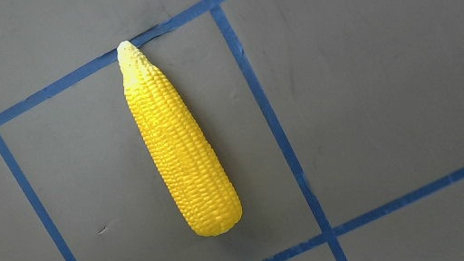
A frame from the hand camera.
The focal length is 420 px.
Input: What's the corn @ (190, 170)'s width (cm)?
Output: 5 cm
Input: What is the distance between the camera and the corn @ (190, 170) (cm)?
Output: 35 cm
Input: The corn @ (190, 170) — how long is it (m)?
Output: 0.18 m
